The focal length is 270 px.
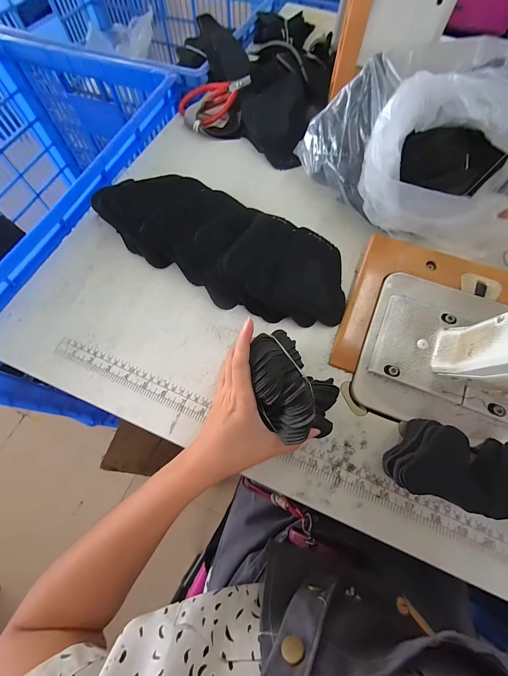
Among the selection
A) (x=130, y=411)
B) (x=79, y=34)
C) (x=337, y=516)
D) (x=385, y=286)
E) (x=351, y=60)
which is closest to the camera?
(x=337, y=516)

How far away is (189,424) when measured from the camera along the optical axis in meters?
0.303

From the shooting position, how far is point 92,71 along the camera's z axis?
23.24 inches

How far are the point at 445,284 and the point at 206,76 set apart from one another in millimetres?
605

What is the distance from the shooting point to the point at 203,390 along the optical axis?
0.319 metres

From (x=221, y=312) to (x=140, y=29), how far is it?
1.140 metres

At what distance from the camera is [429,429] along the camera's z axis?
26.0 centimetres

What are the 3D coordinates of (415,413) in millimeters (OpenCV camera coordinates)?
(179, 84, 302)

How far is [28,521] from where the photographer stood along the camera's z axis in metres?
1.066

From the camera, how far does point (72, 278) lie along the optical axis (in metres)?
0.387

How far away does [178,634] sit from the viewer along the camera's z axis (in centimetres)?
18.8

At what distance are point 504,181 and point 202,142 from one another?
18.87 inches

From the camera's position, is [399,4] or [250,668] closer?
[250,668]

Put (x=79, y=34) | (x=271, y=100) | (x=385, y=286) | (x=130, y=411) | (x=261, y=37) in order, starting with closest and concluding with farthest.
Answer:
(x=130, y=411)
(x=385, y=286)
(x=271, y=100)
(x=261, y=37)
(x=79, y=34)

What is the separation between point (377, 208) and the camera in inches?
13.35

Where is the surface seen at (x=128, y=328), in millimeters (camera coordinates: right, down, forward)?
(-160, -13, 348)

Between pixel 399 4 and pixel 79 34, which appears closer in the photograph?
pixel 399 4

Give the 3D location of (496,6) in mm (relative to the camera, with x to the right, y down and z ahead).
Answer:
(914, -1252, 1028)

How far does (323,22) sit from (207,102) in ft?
1.320

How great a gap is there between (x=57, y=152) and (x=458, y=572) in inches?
48.56

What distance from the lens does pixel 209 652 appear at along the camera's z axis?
191mm

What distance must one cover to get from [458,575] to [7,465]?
139.3 cm
